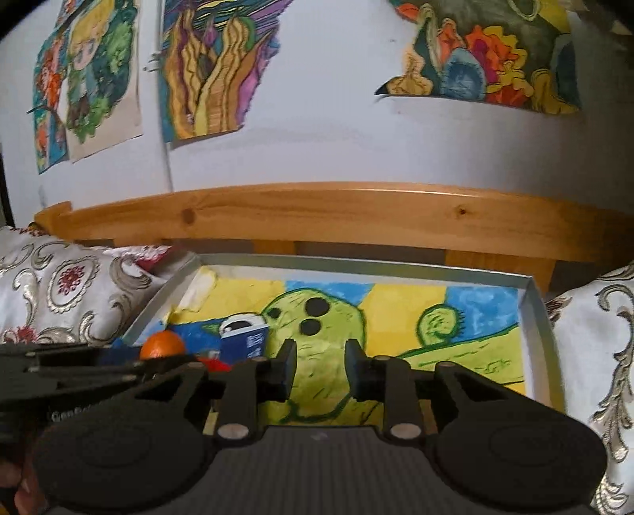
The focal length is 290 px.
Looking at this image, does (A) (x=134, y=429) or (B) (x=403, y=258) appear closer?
(A) (x=134, y=429)

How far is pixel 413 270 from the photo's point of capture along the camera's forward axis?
0.812 feet

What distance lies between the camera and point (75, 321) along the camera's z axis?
221 mm

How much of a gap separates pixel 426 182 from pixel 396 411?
10.78 inches

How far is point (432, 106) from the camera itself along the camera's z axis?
0.816 ft

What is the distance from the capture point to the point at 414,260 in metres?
0.258

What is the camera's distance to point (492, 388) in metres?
0.069

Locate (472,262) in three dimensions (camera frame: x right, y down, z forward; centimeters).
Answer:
(13.8, -1.2, 24.1)

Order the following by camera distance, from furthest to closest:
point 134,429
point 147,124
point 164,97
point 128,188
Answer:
point 128,188 → point 147,124 → point 164,97 → point 134,429

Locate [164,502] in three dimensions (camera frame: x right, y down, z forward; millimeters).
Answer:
(-25, 37, 32)

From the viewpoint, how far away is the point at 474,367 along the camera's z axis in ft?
0.602

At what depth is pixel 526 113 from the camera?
0.712 feet

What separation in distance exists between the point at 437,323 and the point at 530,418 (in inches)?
6.95

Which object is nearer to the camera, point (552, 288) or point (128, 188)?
point (552, 288)

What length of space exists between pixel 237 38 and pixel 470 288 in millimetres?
374

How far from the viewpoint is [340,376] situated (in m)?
0.206

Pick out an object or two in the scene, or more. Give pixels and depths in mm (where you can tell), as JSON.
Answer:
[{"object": "tray", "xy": [535, 317], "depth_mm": 179}, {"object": "blue box", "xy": [248, 339], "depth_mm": 234}, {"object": "mandarin", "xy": [163, 344]}]

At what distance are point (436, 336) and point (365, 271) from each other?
0.291 ft
